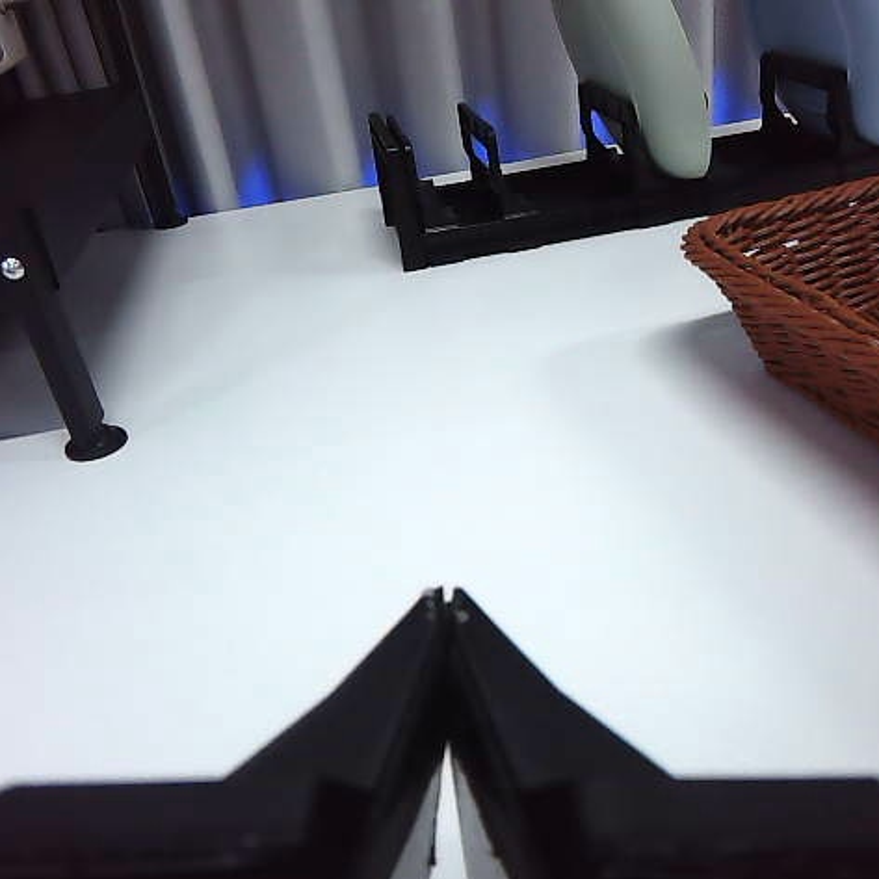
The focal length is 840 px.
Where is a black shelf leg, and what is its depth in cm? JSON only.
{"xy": [93, 441], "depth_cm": 39.7}
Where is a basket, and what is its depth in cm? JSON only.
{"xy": [833, 274], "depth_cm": 40.2}
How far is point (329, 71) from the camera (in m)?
0.702
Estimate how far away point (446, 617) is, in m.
0.117
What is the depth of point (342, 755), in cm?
8.2
